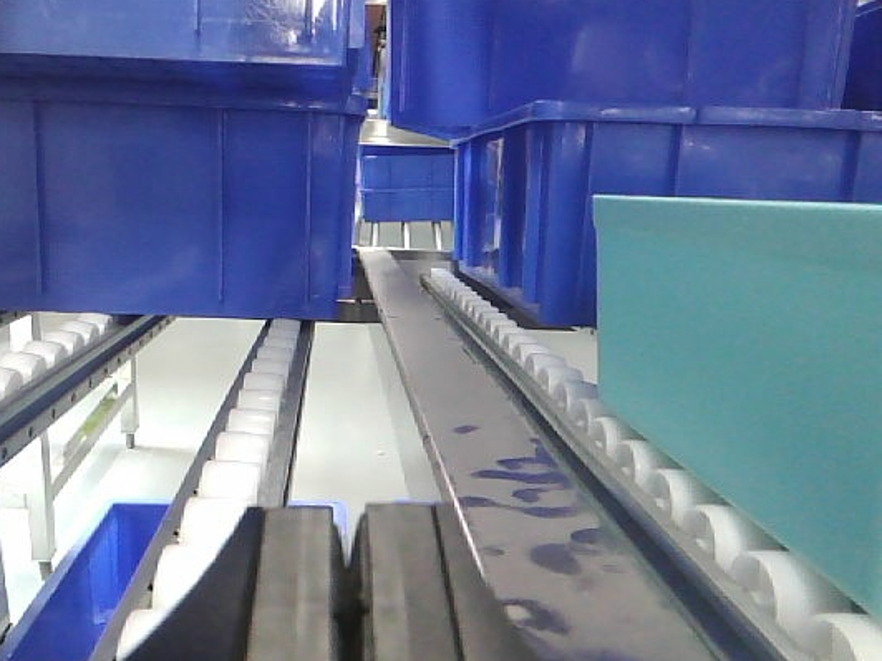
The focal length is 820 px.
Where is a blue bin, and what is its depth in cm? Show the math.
Position in the image: (489, 38)
Opposite edges: (390, 50), (848, 50)
Span in pixels = 848 - 390 = 458 px
True span ~ 44.4 cm
Depth = focal length * true span / span in pixels = 820 * 44.4 / 458 = 79.5 cm
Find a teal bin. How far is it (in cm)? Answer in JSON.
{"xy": [740, 307], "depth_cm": 26.2}
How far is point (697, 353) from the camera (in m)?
0.30
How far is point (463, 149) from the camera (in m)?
0.97
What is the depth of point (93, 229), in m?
0.61
